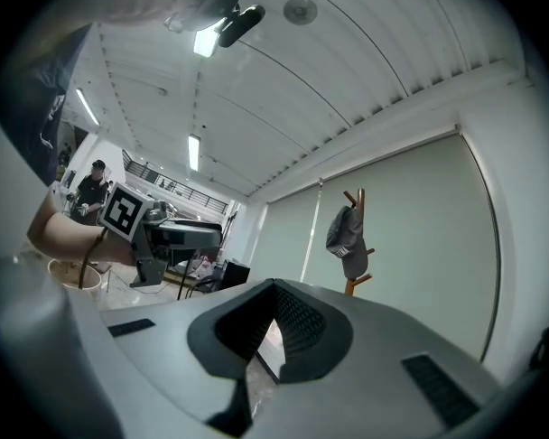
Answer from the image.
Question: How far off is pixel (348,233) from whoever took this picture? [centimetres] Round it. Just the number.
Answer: 48

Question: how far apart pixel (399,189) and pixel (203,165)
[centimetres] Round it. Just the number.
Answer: 372

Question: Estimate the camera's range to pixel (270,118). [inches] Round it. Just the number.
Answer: 59

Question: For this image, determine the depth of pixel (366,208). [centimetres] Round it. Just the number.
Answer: 119

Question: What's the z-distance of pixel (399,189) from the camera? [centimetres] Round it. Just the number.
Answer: 93

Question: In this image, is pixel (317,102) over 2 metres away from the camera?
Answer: No.

